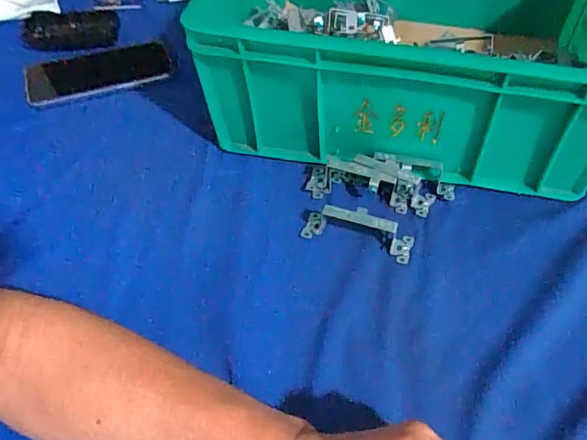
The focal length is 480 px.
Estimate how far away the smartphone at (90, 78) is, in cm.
57.5
